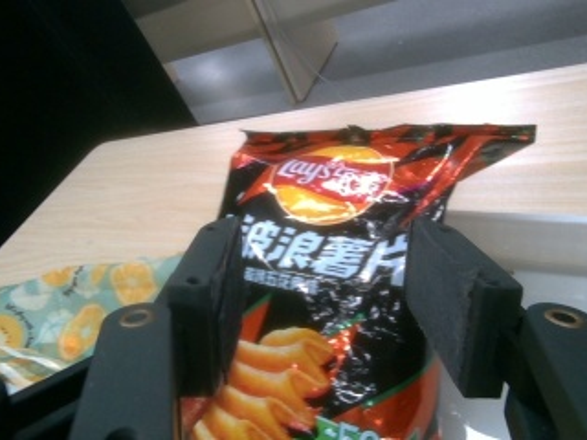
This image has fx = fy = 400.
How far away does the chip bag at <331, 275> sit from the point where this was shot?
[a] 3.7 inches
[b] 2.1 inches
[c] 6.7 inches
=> c
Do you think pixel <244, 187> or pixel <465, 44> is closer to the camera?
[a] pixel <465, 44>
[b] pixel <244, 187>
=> b
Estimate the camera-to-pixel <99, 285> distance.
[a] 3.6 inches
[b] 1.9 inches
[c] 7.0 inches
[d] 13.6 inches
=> d
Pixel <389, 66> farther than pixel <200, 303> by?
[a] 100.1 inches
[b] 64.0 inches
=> b
